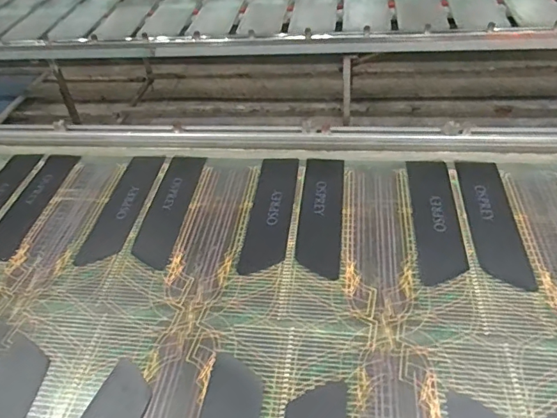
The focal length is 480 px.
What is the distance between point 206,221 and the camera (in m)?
1.17

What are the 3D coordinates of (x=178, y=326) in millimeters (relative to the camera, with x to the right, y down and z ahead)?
(-202, 236, 955)

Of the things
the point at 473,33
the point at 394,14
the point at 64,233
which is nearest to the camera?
the point at 64,233

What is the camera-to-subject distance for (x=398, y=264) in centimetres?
104.0

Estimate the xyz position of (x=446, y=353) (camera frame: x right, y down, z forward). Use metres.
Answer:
(0.305, 0.262, 0.882)

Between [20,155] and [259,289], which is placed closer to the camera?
[259,289]

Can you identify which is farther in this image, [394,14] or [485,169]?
[394,14]

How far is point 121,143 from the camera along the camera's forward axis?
1431 millimetres

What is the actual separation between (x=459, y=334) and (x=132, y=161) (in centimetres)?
95.3

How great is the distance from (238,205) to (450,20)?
4.758ft

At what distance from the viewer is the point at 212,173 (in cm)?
132.5

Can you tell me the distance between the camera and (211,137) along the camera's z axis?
1.43 metres

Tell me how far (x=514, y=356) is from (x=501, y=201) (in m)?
0.42

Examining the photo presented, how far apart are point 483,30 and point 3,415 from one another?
6.418 ft

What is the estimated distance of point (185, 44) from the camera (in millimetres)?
2060

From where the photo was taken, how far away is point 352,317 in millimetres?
950

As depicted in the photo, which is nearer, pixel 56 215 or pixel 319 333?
pixel 319 333

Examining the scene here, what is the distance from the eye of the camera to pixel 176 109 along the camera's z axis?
9.166ft

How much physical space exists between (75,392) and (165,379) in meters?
0.17

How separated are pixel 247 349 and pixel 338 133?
0.73 m

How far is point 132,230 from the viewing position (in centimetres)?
115.1

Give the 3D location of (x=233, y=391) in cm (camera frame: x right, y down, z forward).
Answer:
(-7.9, 32.2, 84.5)

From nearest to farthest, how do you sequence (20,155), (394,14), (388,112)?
(20,155)
(394,14)
(388,112)
